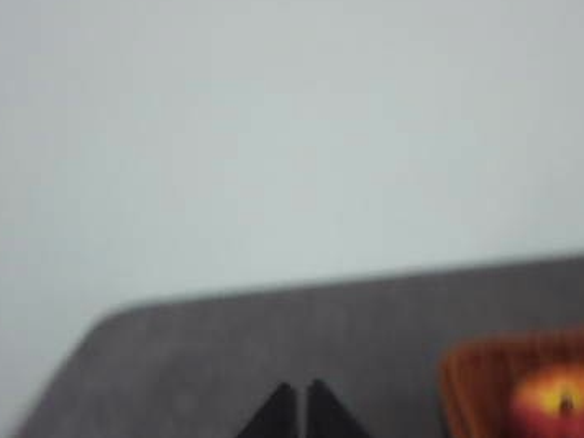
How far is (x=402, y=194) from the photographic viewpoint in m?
0.74

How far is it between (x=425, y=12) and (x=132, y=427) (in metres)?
0.44

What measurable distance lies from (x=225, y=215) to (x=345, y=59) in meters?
0.19

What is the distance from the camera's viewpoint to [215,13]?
683mm

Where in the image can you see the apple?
(573, 424)

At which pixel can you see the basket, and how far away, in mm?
(469,437), 395 mm

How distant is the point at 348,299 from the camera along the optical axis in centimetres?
73.5

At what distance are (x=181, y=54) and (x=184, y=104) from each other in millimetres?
46

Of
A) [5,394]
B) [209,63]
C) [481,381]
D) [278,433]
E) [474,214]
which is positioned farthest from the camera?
[5,394]

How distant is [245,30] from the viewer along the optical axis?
2.253ft

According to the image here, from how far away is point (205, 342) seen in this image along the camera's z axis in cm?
69.0

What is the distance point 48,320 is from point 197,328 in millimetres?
176

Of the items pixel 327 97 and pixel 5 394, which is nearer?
pixel 327 97

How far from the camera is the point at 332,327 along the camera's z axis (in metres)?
0.68

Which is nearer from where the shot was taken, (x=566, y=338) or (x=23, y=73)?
(x=566, y=338)

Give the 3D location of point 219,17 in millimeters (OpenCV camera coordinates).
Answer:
(-67, -184, 683)

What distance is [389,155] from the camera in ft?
2.37

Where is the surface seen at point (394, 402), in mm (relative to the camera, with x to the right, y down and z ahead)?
(76, 136, 549)

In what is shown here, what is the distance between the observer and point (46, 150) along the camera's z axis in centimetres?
72.6
